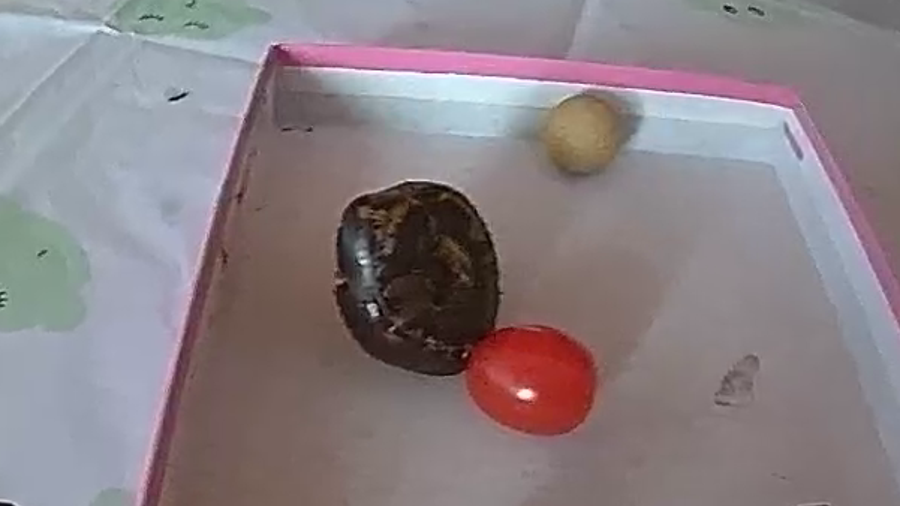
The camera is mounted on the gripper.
Pushing a blind up over this picture from the bottom, which disappears first: the dark wrinkled fruit seen at (412, 246) or the red cherry tomato seen at (529, 375)? -> the red cherry tomato
To crop the red cherry tomato seen at (529, 375) out of the photo while keeping the dark wrinkled fruit seen at (412, 246), which edge should you trim from: bottom or top? -> bottom
